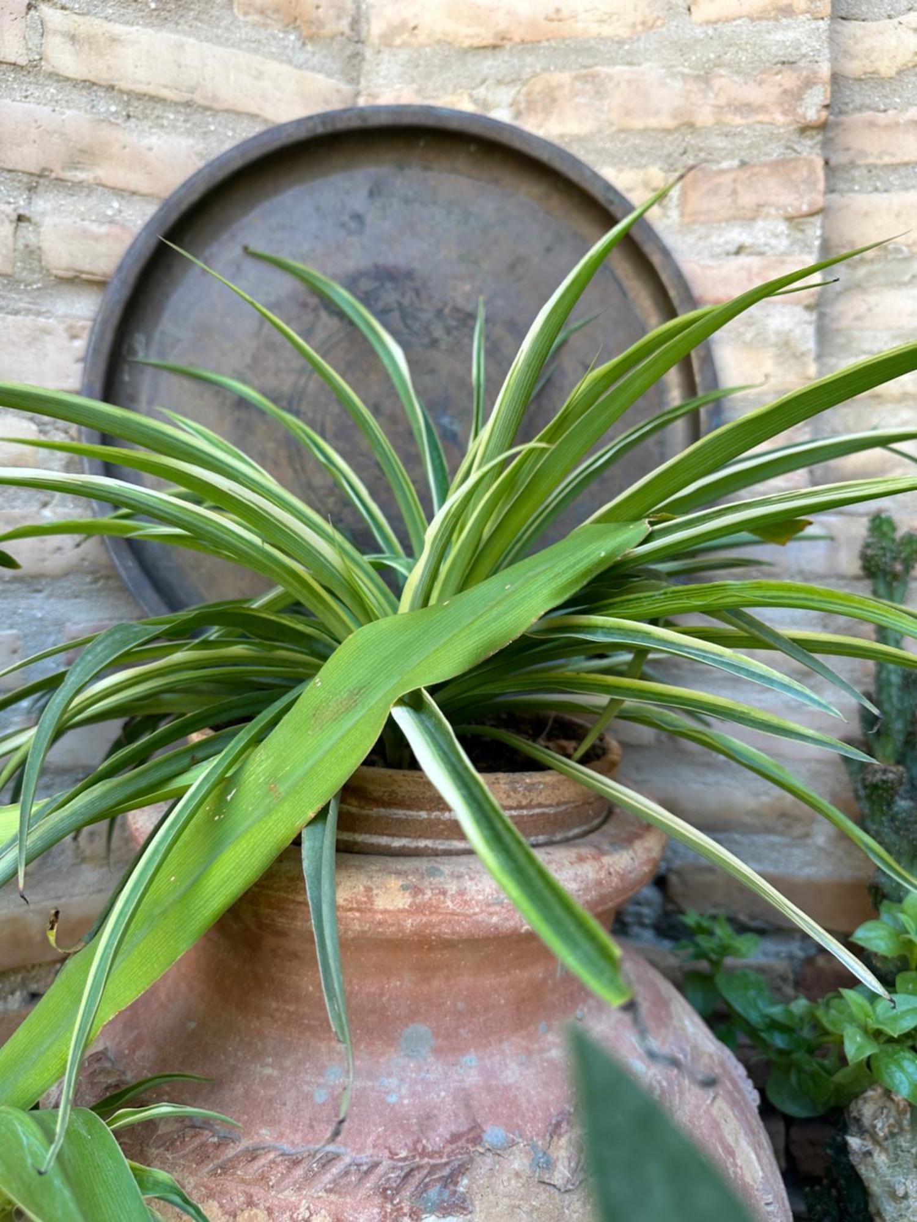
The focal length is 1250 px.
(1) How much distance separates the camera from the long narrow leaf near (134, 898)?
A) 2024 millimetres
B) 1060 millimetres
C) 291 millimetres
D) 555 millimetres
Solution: D)
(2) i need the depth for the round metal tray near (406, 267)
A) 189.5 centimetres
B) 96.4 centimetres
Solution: B)
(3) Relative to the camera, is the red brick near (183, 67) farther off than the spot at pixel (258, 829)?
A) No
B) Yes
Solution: B)
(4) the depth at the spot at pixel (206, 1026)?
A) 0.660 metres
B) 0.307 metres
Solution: A)
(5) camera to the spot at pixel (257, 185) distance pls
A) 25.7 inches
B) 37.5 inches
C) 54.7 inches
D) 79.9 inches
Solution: B)
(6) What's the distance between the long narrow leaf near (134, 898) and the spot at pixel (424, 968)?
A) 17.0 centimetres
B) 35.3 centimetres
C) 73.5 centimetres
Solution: A)
